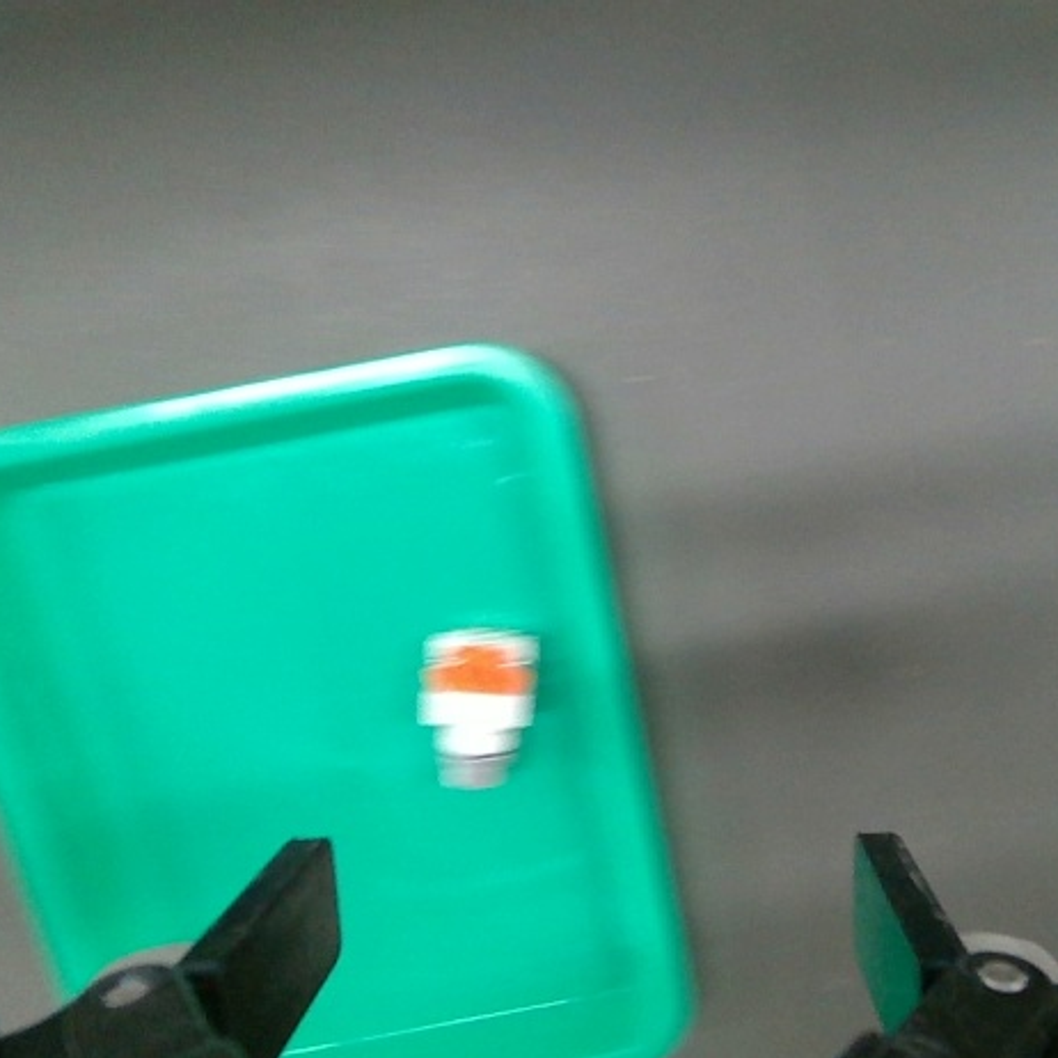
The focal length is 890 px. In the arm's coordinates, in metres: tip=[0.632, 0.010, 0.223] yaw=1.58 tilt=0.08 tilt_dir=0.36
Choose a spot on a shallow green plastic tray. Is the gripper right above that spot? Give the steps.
Shallow green plastic tray: pixel (186, 594)
Going straight down, the gripper lands at: (616, 632)
Error right in the image ≈ -0.185 m
Error up in the image ≈ 0.015 m
Image right, in the arm's axes = (cos(yaw), sin(yaw)) = (cos(1.58), sin(1.58)) = (-0.009, 1.000)
Image up, in the arm's axes = (-sin(yaw), cos(yaw)) = (-1.000, -0.009)
Move = error right × image right + error up × image up = -0.185 × (-0.009, 1.000) + 0.015 × (-1.000, -0.009) = (-0.013, -0.185) m
Target = tip + move = (0.632, 0.010) + (-0.013, -0.185) = (0.619, -0.175) m
Distance to move = √((-0.013)² + (-0.185)²) = 0.185 m
Lined up (within 0.02 m)? 0.185 ≥ 0.02, so no
